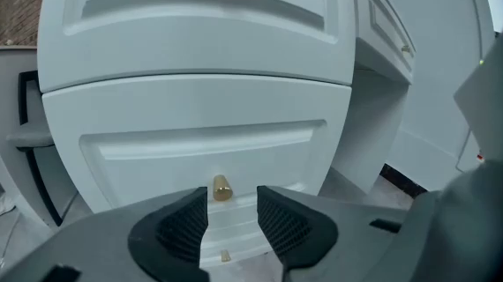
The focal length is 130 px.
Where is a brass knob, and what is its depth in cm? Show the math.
Location: (223, 192)
Opposite edges: (222, 175), (222, 200)
Apparent span = 200 - 175 = 25 px
Physical span ≈ 2.7 cm
Depth = focal length * physical span / apparent span = 130 * 2.7 / 25 = 14.0 cm
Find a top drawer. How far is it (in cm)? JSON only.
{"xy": [150, 21], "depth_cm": 8.0}
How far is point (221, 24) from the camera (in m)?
0.094
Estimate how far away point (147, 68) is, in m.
0.092
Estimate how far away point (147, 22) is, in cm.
7.9
